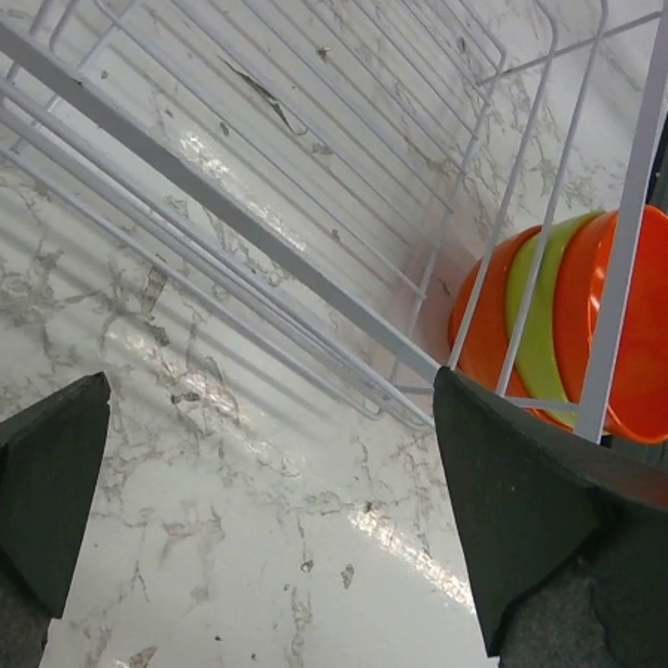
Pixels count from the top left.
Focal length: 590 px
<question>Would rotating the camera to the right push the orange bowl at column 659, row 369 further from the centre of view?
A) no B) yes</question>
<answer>A) no</answer>
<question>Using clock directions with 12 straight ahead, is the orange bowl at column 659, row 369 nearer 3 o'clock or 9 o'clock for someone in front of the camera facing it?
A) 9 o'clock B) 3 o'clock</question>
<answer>A) 9 o'clock</answer>
